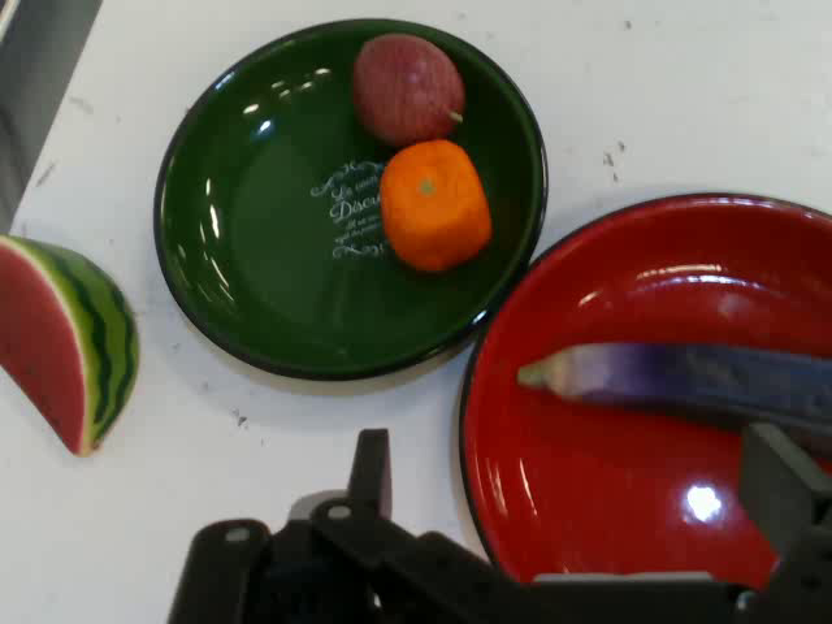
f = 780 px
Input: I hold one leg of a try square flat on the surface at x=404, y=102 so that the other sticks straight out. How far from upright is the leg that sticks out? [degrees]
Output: 43
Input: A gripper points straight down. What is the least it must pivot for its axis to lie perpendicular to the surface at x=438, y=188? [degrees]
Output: 5
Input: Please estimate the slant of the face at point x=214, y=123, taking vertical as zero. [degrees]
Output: 30
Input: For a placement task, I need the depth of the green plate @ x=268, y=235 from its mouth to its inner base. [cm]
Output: 3.0
